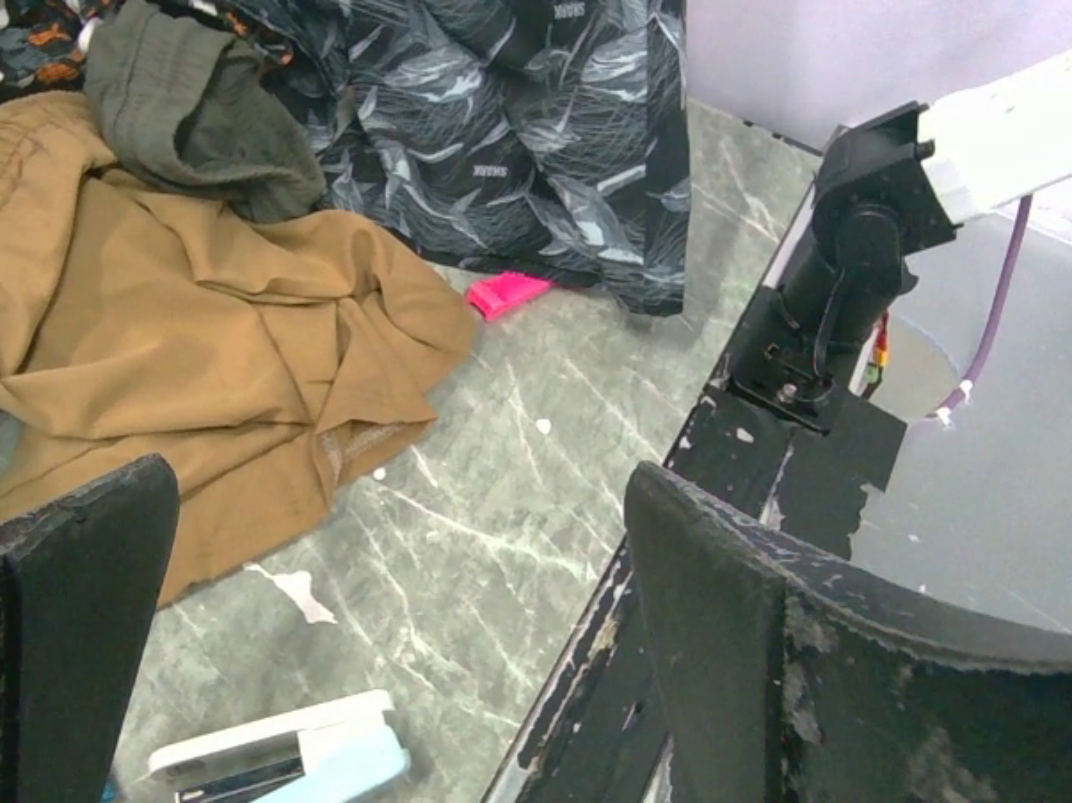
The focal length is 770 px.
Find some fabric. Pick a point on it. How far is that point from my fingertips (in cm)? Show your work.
Where the fingertips would meet: pixel (398, 471), depth: about 14.9 cm
Fabric: pixel (203, 135), depth: about 48.2 cm
Forward = object depth - fingertip depth = 48.2 - 14.9 = 33.3 cm
Right of the fingertips: about -13.7 cm
Down from the fingertips: about -17.2 cm
Distance = sqrt(forward^2 + right^2 + down^2) = sqrt(33.3^2 + (-13.7)^2 + (-17.2)^2) = 39.9 cm
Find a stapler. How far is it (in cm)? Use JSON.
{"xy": [319, 754], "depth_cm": 32.2}
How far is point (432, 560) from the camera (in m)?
0.410
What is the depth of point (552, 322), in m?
0.527
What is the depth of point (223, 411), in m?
0.424
